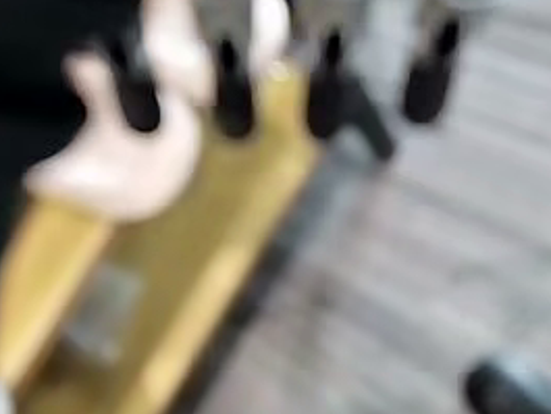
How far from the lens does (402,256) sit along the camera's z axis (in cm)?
66.6

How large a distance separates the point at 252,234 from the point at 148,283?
12.0cm

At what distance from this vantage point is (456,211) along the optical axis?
65.6cm

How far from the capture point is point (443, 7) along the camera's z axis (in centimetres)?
12.4

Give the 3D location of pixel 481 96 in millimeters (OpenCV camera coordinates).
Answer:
(215, -114, 685)

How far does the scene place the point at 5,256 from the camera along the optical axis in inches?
3.68

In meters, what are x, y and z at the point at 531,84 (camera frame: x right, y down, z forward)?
(0.259, -0.124, 0.666)

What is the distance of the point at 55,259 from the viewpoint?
1.488ft

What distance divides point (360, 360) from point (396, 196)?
6.91 inches

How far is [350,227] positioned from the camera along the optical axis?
2.298 feet

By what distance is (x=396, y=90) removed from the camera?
73.2 cm

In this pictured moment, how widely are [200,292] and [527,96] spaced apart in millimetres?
380

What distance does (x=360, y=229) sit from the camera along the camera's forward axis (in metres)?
0.69

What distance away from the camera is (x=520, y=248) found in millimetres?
617

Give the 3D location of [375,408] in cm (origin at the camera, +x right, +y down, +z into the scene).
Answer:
(9.7, 19.6, 62.5)
